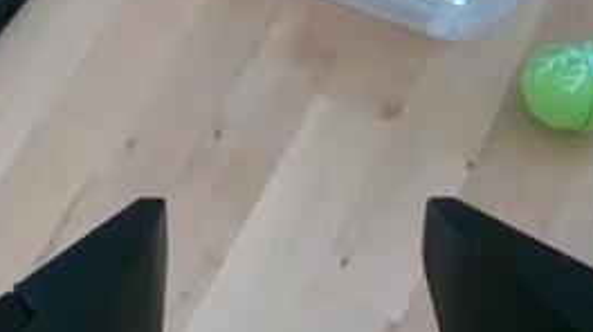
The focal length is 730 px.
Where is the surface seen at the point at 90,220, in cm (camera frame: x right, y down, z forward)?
(-11.4, 3.0, 39.6)

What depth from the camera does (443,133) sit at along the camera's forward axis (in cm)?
40.2

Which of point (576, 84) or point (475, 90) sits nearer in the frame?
point (576, 84)

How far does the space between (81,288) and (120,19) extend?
398 millimetres

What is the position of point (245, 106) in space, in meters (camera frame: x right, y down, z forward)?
(-0.030, -0.035, 0.417)

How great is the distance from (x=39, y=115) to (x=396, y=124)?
20.9 cm

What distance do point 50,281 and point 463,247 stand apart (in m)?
0.05

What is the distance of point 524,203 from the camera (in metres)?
0.38

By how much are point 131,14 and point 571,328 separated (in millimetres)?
413

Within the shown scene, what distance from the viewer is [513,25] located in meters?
0.42

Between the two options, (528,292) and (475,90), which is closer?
(528,292)

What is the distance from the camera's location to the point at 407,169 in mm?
395

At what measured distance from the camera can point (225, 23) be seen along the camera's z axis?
0.44 metres

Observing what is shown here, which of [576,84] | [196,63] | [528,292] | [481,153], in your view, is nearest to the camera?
[528,292]

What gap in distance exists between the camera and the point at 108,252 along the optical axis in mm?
84

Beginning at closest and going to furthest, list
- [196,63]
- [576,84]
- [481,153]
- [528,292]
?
[528,292] → [576,84] → [481,153] → [196,63]

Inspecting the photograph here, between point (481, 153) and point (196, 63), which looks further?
point (196, 63)

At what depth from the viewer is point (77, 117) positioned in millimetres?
422

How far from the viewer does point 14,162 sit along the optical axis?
1.355ft

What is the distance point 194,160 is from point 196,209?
0.03 m

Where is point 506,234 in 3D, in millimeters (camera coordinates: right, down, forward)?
(26, 8, 94)

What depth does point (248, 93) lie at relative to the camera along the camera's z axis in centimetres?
42.0

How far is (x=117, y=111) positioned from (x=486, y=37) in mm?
218
